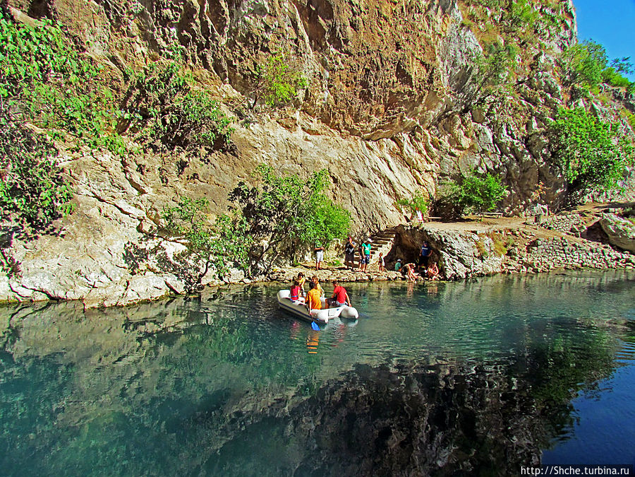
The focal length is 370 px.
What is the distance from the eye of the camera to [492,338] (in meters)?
9.84

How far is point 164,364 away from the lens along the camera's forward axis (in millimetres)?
8094

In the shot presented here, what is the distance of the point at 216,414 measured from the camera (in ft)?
19.9

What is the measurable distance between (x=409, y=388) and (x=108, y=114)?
1526 cm

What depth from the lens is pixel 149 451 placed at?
5.20 m

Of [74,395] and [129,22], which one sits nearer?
[74,395]

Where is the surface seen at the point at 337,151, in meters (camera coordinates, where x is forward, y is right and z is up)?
(21.89, 1.20, 5.17)

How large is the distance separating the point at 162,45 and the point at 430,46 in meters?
16.3

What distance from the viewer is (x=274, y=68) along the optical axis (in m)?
19.0

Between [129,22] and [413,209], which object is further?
[413,209]

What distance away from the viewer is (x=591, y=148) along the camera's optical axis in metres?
29.5

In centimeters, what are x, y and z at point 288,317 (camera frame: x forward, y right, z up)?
(1164, -91, -250)

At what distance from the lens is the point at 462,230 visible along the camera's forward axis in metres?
20.9

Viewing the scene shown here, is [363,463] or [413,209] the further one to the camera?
[413,209]

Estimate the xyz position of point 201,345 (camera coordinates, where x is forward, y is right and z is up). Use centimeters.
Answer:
(924, -292, -270)

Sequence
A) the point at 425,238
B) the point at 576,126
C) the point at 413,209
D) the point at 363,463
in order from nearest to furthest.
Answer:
the point at 363,463 < the point at 425,238 < the point at 413,209 < the point at 576,126

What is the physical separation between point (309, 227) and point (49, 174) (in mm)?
10260

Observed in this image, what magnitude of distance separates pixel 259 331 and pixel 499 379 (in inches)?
238

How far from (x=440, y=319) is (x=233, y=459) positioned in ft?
27.1

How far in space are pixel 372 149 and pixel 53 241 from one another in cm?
1829

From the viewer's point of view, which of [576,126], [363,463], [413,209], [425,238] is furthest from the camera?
[576,126]

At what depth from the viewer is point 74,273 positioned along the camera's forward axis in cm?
1251

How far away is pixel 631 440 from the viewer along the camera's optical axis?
18.1 feet
